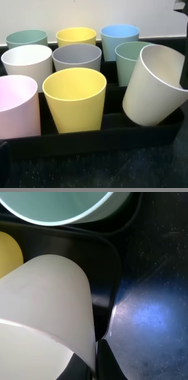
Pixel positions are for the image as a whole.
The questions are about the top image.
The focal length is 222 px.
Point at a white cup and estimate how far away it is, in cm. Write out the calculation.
Position in the image: (153, 93)
Edges: (136, 63), (175, 109)
Span in the image = √((175 − 136)² + (109 − 63)²) = 60 px
Real span ≈ 7.0 cm
Distance from the camera = focal length × real span ÷ span in the image = 222 × 7.0 ÷ 60 = 25.9 cm
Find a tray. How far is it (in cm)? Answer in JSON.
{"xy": [94, 142], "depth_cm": 26.9}
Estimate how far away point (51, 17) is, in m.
0.448
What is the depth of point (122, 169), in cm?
26.4
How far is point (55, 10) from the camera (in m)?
0.441
